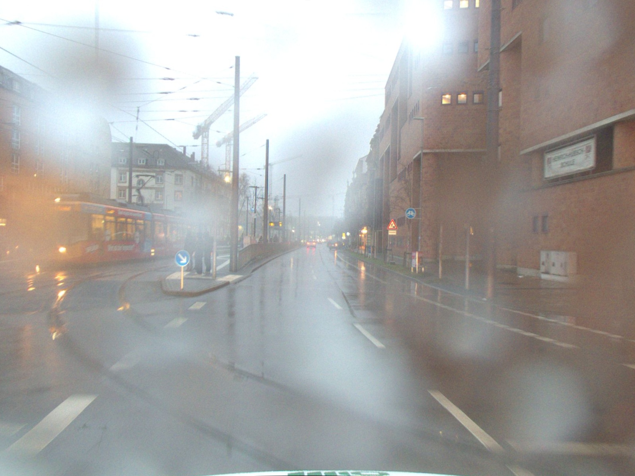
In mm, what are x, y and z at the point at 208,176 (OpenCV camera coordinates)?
(-2997, -1618, 17575)

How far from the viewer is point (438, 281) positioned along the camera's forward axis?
3057cm

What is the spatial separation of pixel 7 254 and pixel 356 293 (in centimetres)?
2496

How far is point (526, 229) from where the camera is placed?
3546cm

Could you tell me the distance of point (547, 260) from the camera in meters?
31.5

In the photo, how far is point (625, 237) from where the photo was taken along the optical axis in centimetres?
2514

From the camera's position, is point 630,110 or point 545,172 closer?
point 630,110

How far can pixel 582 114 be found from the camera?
28997 millimetres

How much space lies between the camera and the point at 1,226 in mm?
73290

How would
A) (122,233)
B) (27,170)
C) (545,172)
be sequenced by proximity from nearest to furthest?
(122,233)
(545,172)
(27,170)

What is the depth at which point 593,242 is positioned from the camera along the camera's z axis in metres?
27.7

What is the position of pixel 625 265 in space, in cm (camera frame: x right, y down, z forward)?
(1194, 102, 2510)

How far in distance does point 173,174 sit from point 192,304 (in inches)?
135

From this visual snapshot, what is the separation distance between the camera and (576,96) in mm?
29574

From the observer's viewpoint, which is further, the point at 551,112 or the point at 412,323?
the point at 412,323

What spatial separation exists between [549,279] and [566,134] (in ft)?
21.8

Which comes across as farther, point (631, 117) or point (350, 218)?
point (350, 218)

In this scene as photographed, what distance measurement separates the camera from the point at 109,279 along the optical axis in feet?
55.5

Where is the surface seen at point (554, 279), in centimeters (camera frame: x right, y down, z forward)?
(1114, 187, 3037)

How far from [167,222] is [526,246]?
23.8 m

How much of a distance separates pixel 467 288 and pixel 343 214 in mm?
24912

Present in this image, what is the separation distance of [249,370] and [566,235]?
19086 millimetres

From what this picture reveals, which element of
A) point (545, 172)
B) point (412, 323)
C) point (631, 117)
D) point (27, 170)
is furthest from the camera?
point (27, 170)
